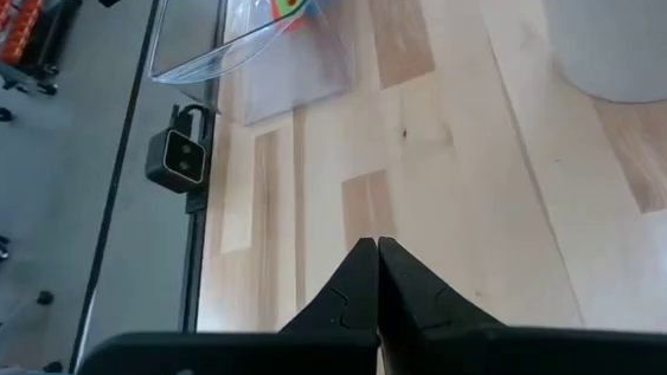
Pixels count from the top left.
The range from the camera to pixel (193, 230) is 0.36 m.
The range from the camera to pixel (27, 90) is 2.99 m.
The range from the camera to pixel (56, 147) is 2.40 m.
